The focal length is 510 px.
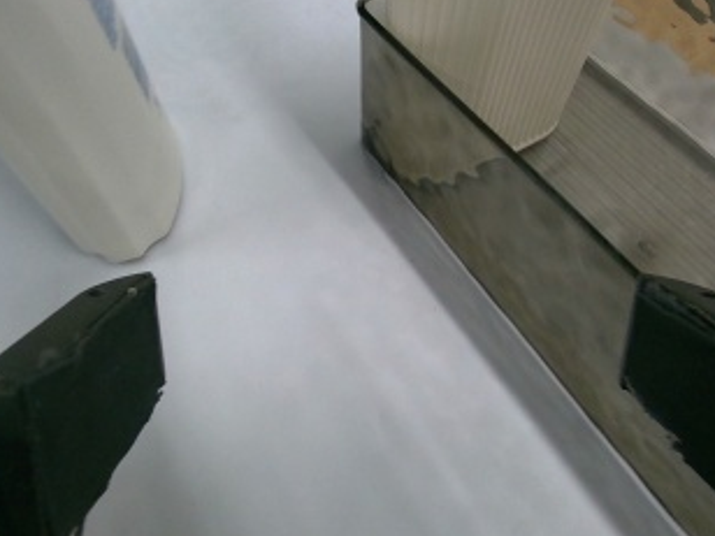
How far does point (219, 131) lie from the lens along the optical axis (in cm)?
26.7

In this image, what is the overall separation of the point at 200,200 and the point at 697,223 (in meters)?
0.237

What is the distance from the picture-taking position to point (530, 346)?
20.9cm

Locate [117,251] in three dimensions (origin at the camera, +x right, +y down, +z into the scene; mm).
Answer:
(-106, -7, 220)

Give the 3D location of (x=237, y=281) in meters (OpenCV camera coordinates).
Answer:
(-0.053, 0.006, 0.223)

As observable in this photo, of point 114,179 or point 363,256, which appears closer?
point 114,179

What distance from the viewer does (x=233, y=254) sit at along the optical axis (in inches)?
9.06

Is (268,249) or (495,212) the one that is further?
(268,249)

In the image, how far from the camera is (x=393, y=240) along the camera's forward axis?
0.234 meters

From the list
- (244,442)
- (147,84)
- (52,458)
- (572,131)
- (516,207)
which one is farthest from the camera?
(572,131)

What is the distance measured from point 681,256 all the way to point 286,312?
0.179 m

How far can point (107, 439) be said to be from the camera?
0.074 m

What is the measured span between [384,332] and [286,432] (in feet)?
0.183

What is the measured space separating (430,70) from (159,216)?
5.17 inches

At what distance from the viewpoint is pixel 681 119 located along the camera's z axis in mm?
266

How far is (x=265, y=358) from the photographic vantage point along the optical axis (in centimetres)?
20.6

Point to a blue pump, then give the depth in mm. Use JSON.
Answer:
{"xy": [31, 100], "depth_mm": 152}

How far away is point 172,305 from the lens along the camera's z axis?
21.8 centimetres

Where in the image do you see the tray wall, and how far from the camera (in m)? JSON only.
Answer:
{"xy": [504, 254], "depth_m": 0.190}
